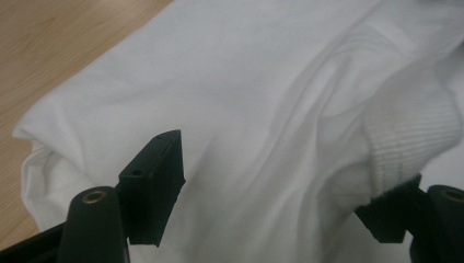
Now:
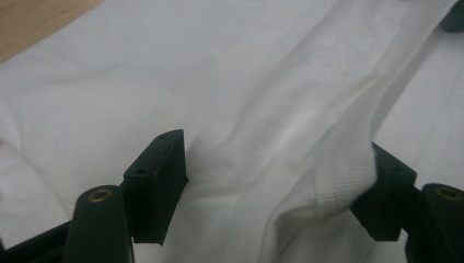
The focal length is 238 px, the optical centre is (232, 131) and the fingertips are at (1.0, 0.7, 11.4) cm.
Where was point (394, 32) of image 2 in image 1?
[432, 31]
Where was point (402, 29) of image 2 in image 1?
[443, 27]
